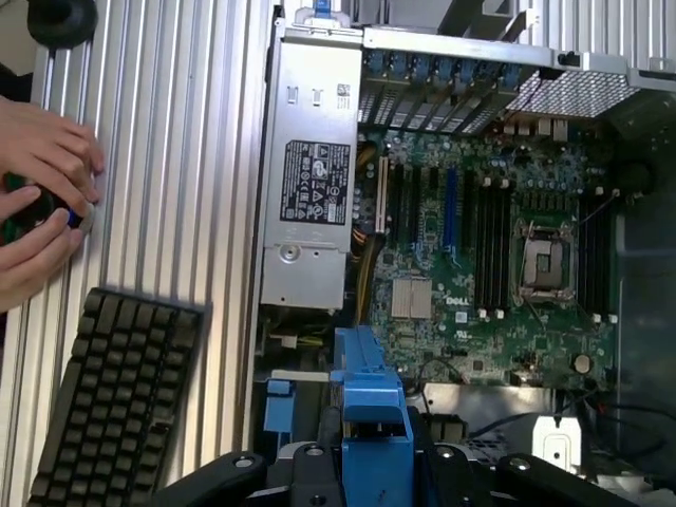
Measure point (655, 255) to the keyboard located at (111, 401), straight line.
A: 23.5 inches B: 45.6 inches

A

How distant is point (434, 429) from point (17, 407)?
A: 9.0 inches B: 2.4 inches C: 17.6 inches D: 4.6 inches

C

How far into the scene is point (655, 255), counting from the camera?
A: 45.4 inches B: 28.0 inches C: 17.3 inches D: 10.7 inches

C

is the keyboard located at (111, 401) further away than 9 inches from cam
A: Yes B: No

A

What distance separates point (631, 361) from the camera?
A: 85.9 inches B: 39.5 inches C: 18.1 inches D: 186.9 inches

C

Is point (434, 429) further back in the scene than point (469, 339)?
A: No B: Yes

A

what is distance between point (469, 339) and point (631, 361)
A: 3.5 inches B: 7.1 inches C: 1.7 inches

B

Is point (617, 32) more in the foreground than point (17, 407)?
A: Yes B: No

B

